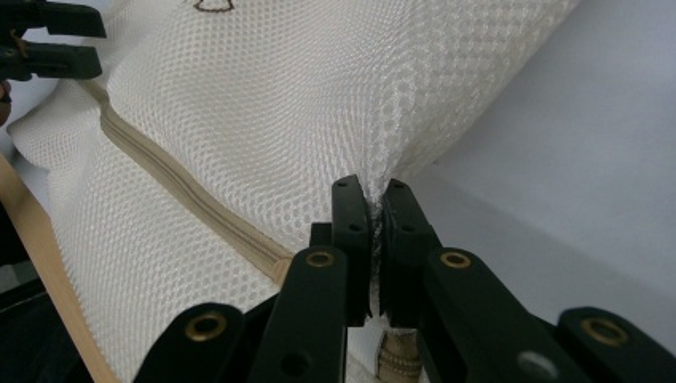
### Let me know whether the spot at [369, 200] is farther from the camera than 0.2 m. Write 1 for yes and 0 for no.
0

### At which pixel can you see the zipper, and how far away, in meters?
[184, 187], 0.18 m

